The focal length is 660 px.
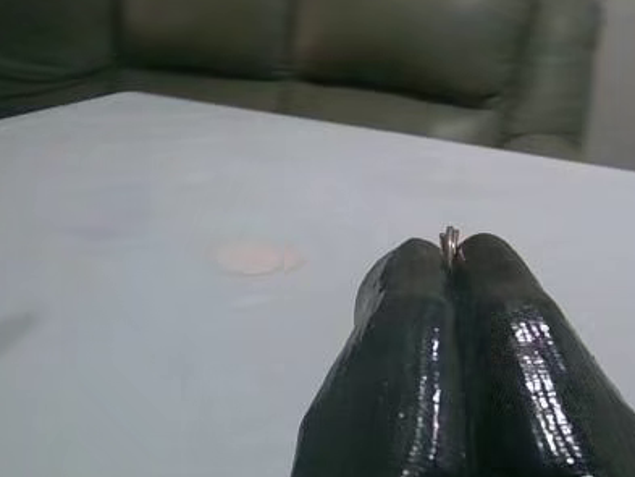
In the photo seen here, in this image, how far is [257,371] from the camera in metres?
0.289

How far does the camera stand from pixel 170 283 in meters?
0.366

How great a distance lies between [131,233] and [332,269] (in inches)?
5.10

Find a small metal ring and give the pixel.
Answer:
(451, 238)

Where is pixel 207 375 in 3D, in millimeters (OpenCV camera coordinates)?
(-45, 57, 284)

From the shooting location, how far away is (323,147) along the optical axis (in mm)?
796

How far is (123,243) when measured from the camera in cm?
41.1

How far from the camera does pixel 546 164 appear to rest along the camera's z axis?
0.771m

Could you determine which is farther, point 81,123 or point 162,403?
point 81,123

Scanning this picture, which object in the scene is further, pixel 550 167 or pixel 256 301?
pixel 550 167

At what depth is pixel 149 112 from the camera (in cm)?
88.2

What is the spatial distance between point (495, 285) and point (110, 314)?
0.929ft

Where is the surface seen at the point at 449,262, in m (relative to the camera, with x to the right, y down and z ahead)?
(0.019, 0.003, 0.092)

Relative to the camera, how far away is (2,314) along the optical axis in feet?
1.070

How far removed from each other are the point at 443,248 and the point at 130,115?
32.77 inches

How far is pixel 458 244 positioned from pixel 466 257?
0.036 ft

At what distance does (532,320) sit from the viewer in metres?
0.068

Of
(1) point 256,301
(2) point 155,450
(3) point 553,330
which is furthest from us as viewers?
(1) point 256,301
